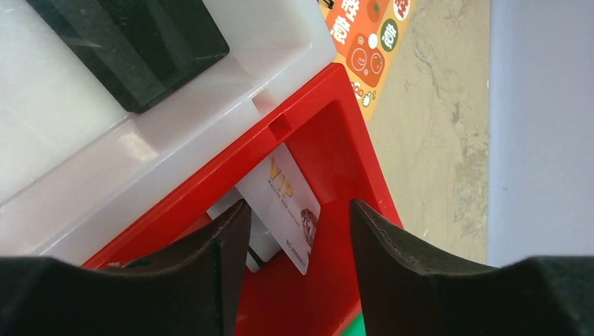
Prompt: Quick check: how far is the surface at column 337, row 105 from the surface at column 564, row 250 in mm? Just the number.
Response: 472

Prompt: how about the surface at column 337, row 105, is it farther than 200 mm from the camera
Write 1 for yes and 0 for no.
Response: 0

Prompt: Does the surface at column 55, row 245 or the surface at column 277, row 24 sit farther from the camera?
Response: surface at column 277, row 24

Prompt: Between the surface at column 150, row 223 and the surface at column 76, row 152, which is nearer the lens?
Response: surface at column 150, row 223

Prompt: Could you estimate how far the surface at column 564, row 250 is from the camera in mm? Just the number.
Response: 413

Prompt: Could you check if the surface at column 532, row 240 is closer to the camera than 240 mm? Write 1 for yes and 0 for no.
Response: 0

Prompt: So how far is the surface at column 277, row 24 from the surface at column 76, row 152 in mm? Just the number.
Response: 104

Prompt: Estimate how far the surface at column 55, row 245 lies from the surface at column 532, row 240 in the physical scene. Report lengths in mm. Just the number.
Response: 548

